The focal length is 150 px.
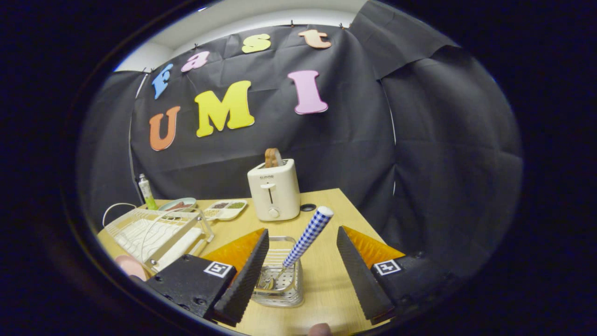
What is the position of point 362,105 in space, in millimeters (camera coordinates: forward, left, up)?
(675, -315, 399)

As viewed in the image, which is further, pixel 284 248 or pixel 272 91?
pixel 272 91

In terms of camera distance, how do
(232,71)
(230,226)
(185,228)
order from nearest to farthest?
(185,228), (230,226), (232,71)

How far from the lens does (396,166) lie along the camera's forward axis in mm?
708

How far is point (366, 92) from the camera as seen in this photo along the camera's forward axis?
2.143 feet

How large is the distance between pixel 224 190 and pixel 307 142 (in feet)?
1.693

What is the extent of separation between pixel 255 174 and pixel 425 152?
2.208ft

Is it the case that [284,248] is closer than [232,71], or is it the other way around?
[284,248]

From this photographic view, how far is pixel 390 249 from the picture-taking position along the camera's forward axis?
0.085 metres

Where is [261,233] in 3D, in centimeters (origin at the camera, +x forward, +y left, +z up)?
(13.1, 4.0, -6.8)

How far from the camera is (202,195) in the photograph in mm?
701

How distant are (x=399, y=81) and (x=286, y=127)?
0.647 metres

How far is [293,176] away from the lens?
41.5cm

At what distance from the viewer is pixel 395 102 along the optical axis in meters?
0.580

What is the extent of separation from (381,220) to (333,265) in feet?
2.541

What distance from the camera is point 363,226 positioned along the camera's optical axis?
12.54 inches

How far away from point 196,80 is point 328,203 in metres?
1.084

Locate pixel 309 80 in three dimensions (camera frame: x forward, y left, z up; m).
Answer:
(0.646, -0.035, 0.547)

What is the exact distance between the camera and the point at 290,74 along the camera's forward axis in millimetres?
635

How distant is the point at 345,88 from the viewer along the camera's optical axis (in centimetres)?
66.3

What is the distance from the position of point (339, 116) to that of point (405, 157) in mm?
413

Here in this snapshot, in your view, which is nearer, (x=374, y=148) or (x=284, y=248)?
(x=284, y=248)

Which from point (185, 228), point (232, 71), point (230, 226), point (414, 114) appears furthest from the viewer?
point (232, 71)
